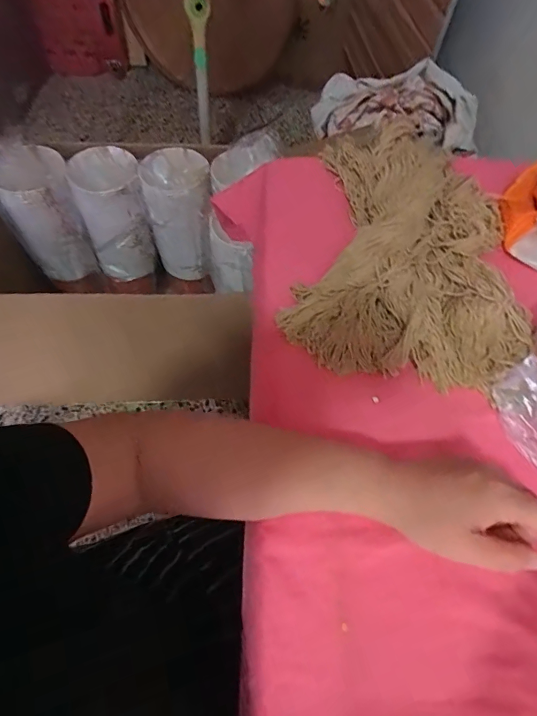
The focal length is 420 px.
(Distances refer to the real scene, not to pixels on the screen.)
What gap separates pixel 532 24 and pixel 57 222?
1.390 metres

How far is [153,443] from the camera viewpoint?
32.5 centimetres

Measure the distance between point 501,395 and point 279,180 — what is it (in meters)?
0.390

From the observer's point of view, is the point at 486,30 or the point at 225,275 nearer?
the point at 225,275

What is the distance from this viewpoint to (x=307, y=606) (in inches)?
12.46

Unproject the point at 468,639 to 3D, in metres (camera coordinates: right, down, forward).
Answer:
(0.146, 0.205, 0.309)

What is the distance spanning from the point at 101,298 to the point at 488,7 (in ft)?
4.252

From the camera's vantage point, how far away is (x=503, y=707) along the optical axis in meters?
0.291

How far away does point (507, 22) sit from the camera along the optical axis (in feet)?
3.887

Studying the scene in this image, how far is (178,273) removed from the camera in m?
1.263

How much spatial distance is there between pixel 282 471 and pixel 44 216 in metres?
1.009

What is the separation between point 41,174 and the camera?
3.326ft

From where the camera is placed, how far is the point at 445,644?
0.306m

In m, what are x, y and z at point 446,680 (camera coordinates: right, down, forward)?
(0.124, 0.225, 0.296)

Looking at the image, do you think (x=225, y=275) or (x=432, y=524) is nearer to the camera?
(x=432, y=524)

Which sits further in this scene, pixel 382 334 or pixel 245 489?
pixel 382 334

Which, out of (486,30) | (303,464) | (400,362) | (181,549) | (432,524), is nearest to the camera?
(432,524)

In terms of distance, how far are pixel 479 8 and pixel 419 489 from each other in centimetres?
144.9

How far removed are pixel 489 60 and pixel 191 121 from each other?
4.414 ft

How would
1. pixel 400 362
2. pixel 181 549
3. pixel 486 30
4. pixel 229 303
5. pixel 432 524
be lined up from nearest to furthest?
pixel 432 524
pixel 400 362
pixel 181 549
pixel 229 303
pixel 486 30

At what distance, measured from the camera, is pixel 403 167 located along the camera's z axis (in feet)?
1.568

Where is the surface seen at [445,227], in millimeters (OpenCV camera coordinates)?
(191, -141, 458)

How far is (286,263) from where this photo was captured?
1.865ft
